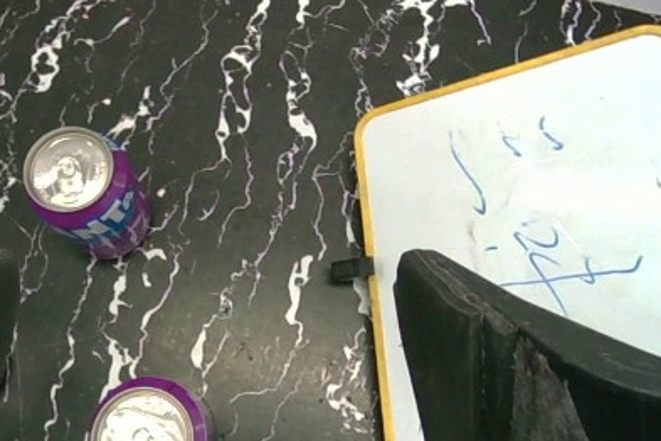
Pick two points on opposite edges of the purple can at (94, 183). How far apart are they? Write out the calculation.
Actual size ≈ 6.2 cm
Opposite edges: (59, 231), (120, 149)
Size in the image = √((120 − 59)² + (231 − 149)²) = 102 px
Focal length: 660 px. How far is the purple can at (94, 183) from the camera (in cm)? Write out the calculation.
Depth = focal length × actual size ÷ size in the image = 660 × 6.2 ÷ 102 = 40.1 cm
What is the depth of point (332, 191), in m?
0.507
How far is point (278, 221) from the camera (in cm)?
50.1
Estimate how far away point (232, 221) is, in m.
0.502
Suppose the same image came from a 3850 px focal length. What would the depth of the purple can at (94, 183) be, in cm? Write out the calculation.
Depth = focal length × actual size ÷ size in the image = 3850 × 6.2 ÷ 102 = 234.0 cm
